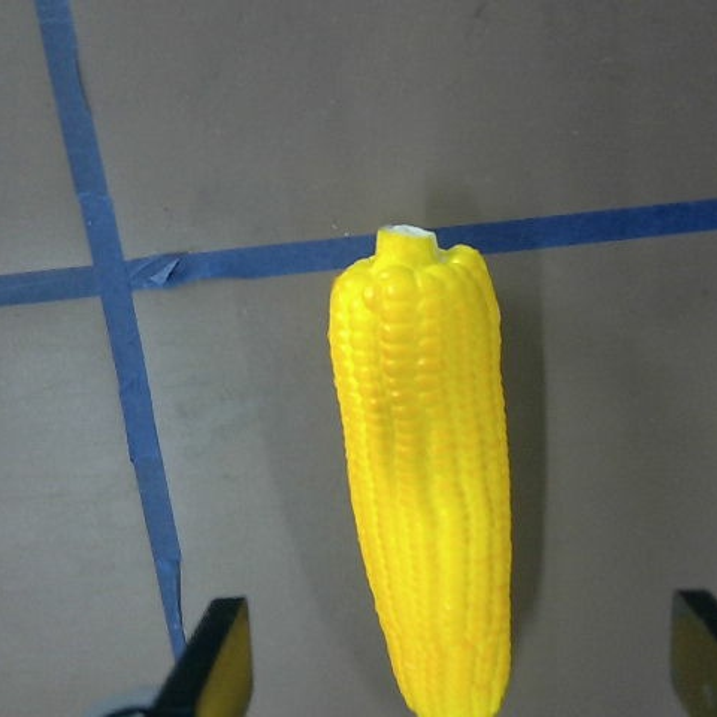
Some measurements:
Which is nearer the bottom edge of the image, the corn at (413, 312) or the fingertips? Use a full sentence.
The fingertips are nearer the bottom of the image than the corn at (413, 312).
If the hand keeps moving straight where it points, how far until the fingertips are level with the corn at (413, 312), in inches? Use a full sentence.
The corn at (413, 312) lies ahead of the gripper tips, along the gripper axis, by 1.0 inches.
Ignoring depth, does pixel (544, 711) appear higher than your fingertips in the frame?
No.
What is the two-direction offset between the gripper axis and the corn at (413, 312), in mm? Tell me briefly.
Move 10 millimeters to the left and 68 millimeters up.
